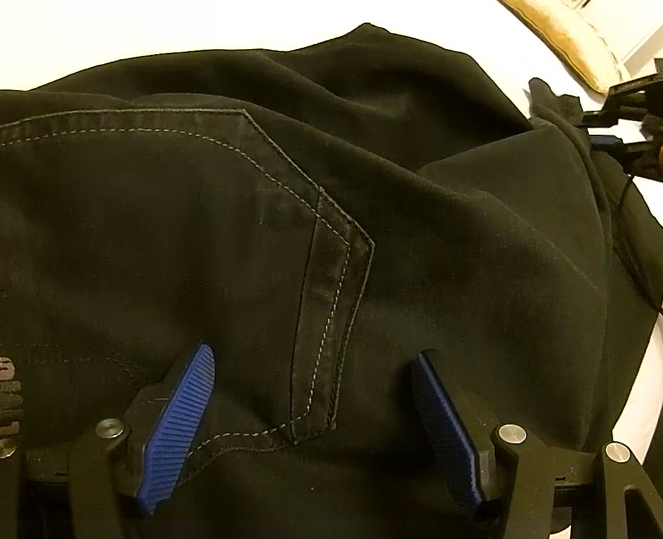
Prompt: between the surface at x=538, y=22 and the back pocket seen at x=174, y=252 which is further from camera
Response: The surface at x=538, y=22

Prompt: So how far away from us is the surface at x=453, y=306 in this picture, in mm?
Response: 133 mm

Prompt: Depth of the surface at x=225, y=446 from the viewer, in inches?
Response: 4.2 in

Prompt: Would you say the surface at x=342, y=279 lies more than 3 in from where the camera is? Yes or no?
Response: Yes

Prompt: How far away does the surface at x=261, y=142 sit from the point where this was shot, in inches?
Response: 5.2 in

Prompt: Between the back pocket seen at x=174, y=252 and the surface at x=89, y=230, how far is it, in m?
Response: 0.029 m

